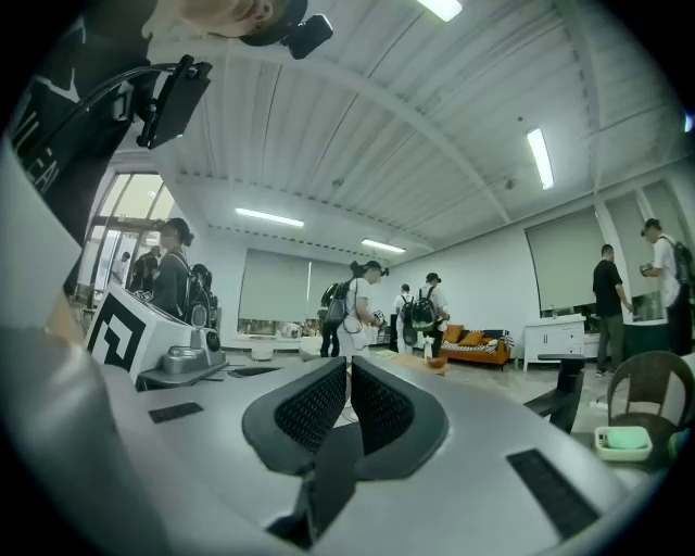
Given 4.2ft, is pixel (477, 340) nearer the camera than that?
Nope
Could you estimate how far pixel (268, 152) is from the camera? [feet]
~5.3ft
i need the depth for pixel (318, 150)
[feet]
~5.5ft
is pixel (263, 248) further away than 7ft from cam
Yep
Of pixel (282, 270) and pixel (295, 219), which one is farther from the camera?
Pixel (282, 270)
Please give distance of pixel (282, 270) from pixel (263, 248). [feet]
~2.6ft
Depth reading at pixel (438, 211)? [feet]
~8.9ft
